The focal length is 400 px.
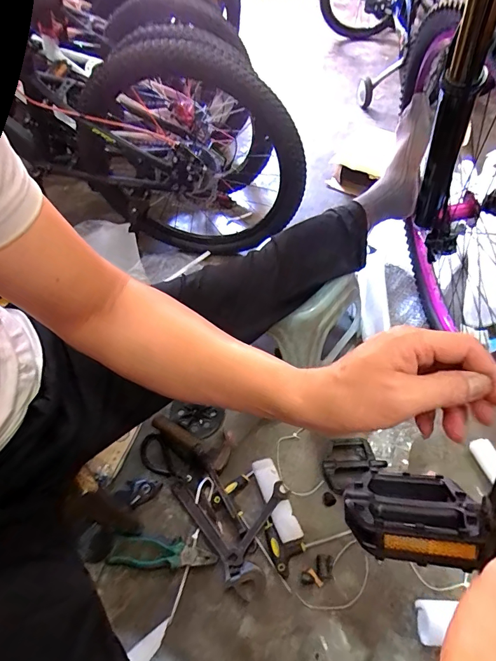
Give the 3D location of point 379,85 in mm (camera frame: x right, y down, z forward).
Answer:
(554, -1029, 1663)

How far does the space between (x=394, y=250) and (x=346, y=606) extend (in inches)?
32.73

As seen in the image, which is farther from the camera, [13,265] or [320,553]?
[320,553]

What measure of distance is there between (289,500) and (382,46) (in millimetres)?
2157

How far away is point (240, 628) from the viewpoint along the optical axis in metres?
0.637

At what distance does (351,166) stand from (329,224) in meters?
0.597

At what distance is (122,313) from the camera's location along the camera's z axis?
361 millimetres

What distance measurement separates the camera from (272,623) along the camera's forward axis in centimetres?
64.0

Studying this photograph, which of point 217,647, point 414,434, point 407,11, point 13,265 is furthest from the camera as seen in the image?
point 407,11

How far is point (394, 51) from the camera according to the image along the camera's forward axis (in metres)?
1.834

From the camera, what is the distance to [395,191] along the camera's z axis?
0.861m

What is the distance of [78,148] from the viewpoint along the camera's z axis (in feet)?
3.276

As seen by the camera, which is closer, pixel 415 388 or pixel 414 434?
pixel 415 388

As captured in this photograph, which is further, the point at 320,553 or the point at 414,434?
the point at 414,434

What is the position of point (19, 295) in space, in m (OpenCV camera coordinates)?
(-0.190, -0.029, 0.329)

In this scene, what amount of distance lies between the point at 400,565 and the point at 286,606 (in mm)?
206

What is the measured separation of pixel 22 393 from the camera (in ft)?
1.322

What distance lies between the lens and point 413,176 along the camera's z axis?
2.758 ft

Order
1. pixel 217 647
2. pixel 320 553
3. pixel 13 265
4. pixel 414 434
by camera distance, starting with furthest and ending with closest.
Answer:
pixel 414 434, pixel 320 553, pixel 217 647, pixel 13 265

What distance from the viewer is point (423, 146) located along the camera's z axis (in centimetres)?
80.3

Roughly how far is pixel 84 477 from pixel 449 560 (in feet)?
1.475

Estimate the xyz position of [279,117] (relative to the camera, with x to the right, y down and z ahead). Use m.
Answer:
(0.064, -0.437, 0.811)

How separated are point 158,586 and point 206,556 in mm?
93
